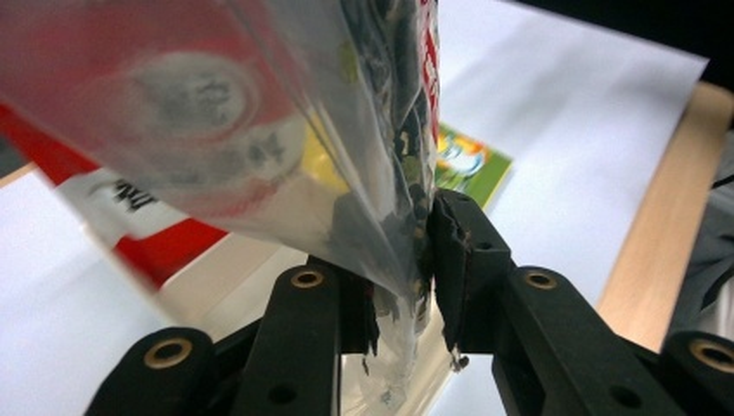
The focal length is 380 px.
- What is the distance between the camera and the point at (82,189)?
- 21.5 cm
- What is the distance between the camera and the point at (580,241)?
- 33.0 cm
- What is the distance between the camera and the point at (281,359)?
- 5.5 cm
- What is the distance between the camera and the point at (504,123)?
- 41.9 cm
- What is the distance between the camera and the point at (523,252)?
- 32.3 cm
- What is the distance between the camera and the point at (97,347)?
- 27.3 cm
